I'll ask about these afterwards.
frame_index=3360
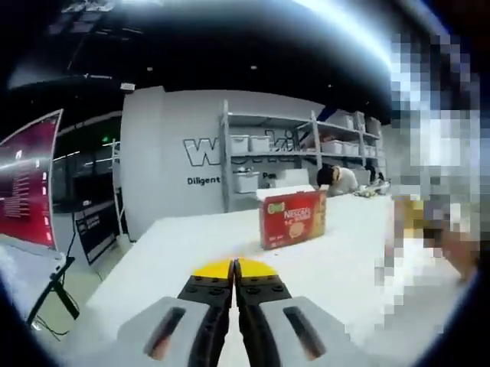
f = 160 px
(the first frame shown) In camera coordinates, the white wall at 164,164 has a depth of 91 in.
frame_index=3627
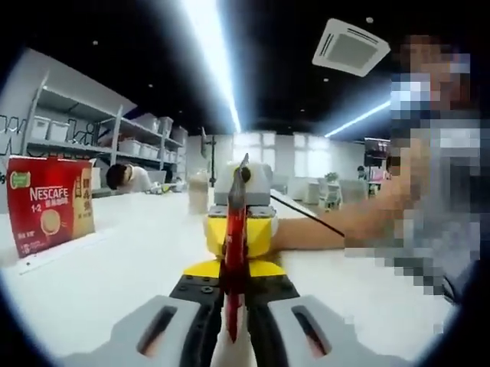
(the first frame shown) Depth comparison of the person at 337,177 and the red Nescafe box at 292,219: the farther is the person.
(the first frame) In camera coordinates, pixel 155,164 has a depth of 82 in.
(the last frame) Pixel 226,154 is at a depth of 203 in.
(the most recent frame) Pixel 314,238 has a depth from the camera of 10 in.
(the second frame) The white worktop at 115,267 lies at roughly 6 in from the camera.
